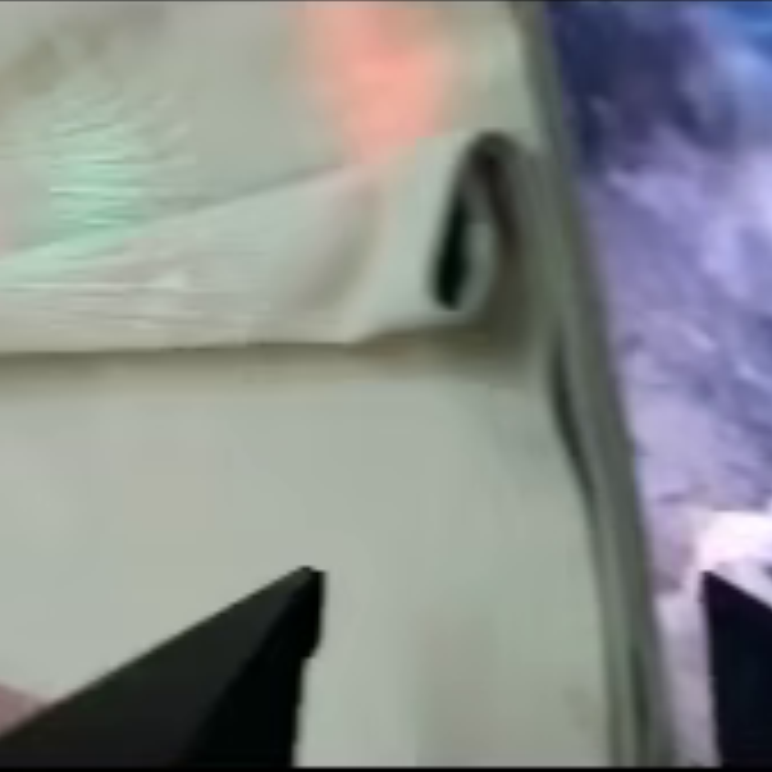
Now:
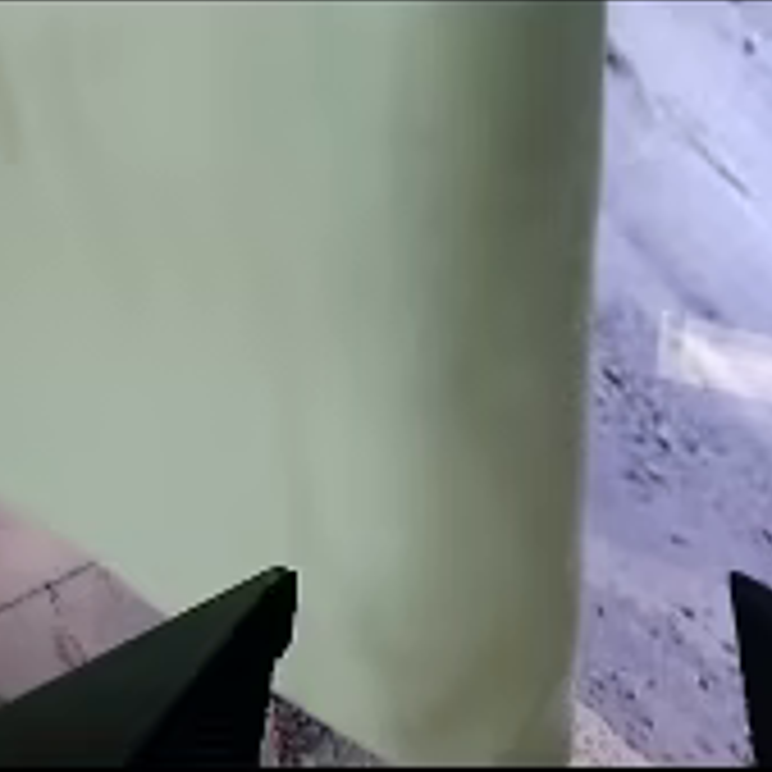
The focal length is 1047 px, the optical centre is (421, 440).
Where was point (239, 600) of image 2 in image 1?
on the gripper
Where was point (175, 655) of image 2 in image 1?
on the gripper
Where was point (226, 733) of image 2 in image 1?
on the gripper
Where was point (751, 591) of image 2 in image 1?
on the gripper
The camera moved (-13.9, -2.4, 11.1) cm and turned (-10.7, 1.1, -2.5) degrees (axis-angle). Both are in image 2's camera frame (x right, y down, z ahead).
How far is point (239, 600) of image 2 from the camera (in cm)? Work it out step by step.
In image 1: it moves with the camera, so can't triangulate
Depth ≈ 15.0 cm
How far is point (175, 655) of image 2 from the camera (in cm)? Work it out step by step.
In image 1: it moves with the camera, so can't triangulate
Depth ≈ 13.0 cm
